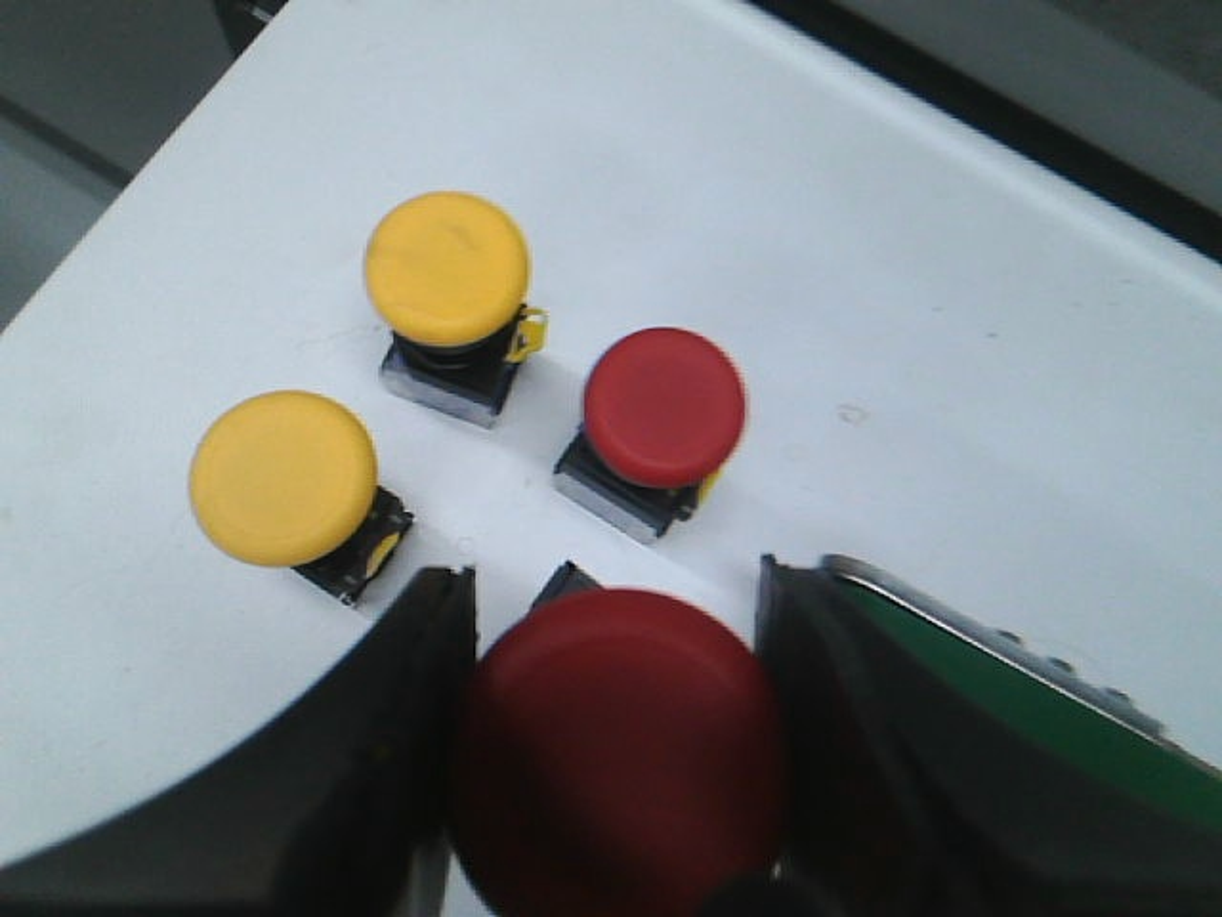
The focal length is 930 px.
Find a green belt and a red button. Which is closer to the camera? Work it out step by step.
Green belt: at (1070, 734), depth ≈ 20.5 cm
Red button: at (621, 747), depth ≈ 10.2 cm
Comparison: 10.2 < 20.5
Closer to the camera: red button
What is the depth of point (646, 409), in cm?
21.1
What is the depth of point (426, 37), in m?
0.321
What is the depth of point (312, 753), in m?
0.076
